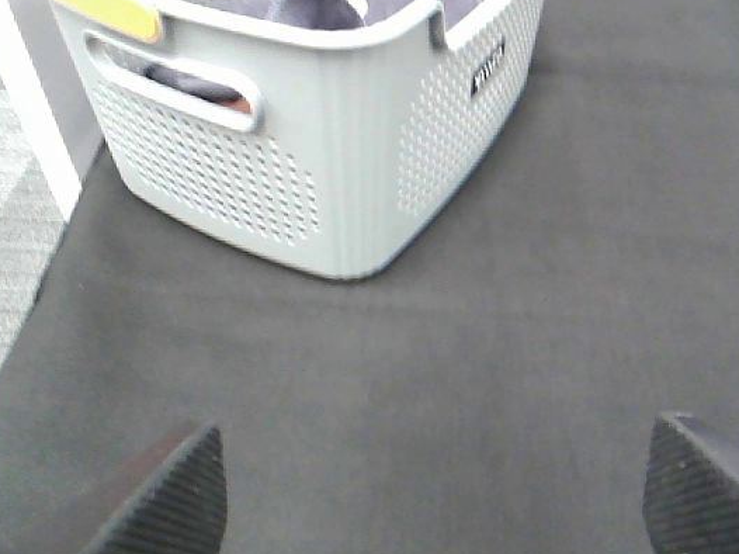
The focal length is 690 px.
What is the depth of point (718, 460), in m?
0.099
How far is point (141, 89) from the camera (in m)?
0.411
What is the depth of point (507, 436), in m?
0.419
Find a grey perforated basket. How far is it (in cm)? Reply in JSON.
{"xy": [373, 118], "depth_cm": 38.7}
